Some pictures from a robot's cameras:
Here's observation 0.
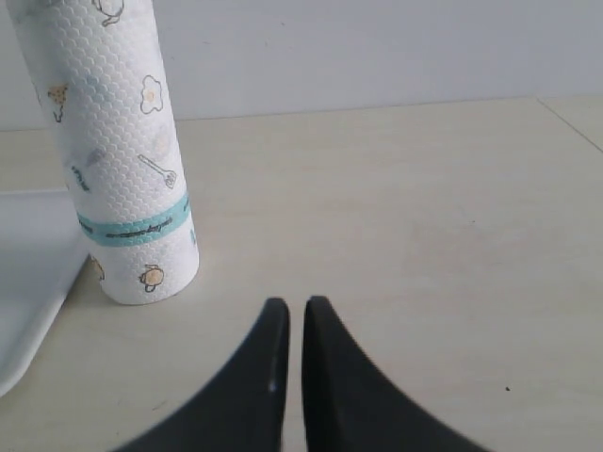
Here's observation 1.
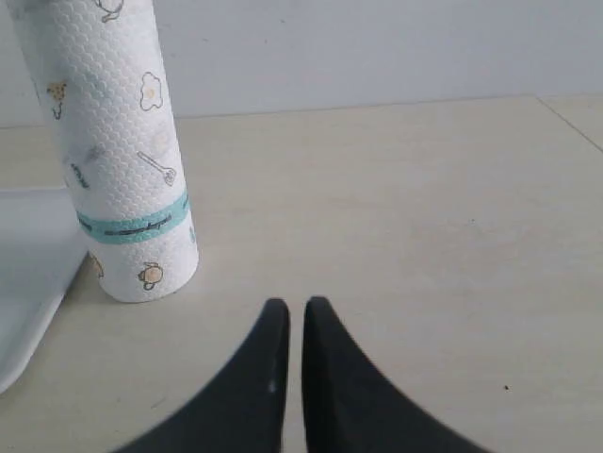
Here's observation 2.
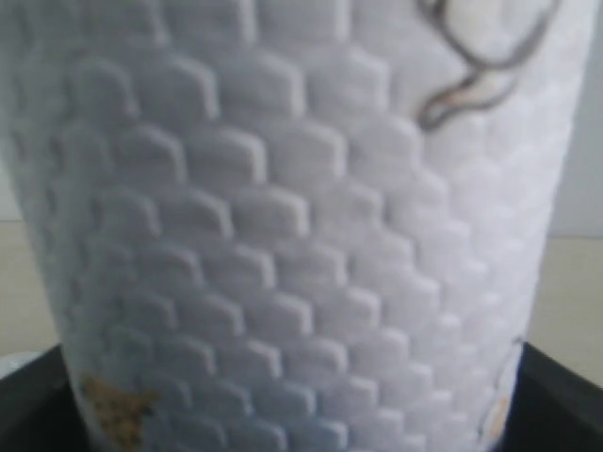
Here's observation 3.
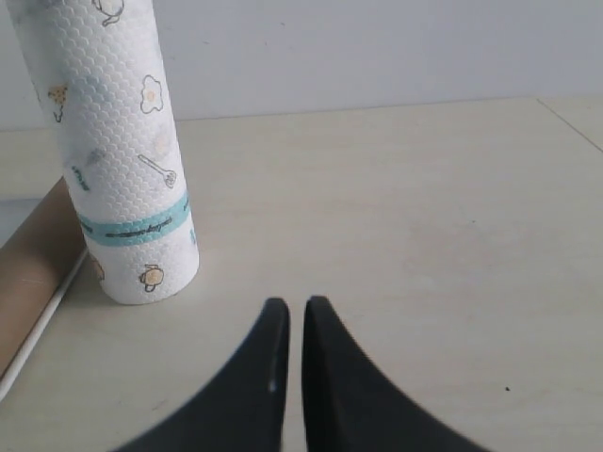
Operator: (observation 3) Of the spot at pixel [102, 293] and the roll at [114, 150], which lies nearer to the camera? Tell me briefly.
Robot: Going with the roll at [114, 150].
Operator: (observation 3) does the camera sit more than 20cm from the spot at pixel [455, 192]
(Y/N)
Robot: Y.
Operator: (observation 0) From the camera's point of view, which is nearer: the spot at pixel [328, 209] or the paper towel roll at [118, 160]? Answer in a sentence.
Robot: The nearer one is the paper towel roll at [118, 160].
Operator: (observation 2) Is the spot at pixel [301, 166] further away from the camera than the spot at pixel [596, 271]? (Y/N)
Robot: N.
